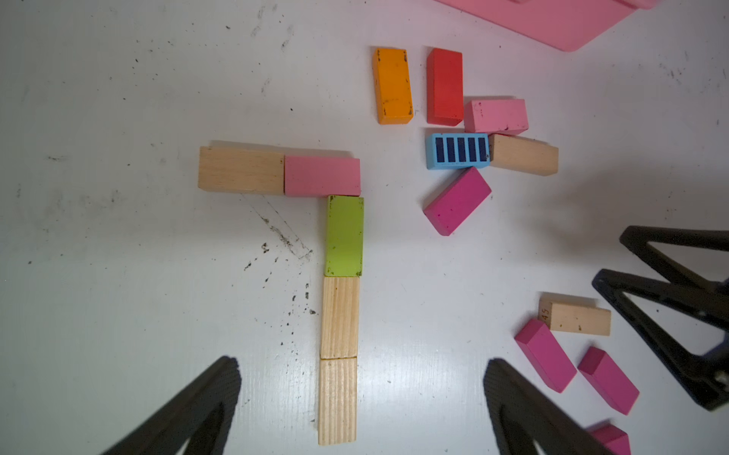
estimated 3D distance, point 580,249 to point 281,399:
31.9 centimeters
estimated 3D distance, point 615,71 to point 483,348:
33.0 centimeters
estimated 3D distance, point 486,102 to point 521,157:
6.0 centimeters
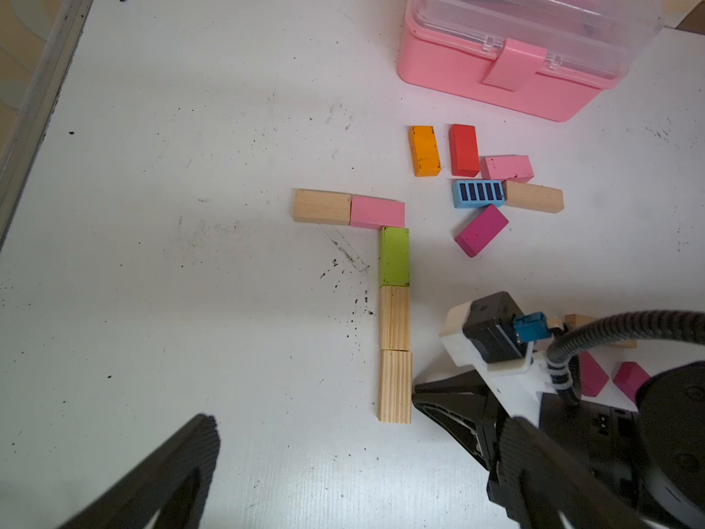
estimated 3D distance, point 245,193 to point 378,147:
16.2 centimeters
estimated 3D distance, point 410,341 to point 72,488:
29.9 centimeters
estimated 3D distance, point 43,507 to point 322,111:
42.3 centimeters
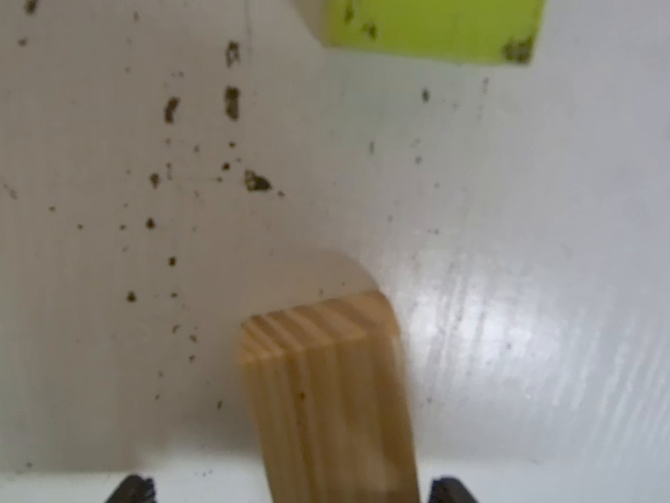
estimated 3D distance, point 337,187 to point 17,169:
5.6 centimeters
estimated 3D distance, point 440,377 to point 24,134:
9.0 centimeters
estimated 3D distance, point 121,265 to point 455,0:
6.9 centimeters
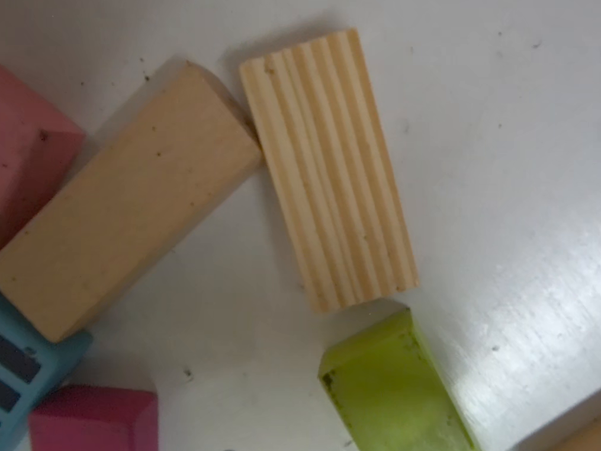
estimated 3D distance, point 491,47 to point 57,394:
14.8 centimeters
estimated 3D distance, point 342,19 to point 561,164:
6.6 centimeters
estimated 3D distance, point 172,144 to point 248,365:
6.1 centimeters
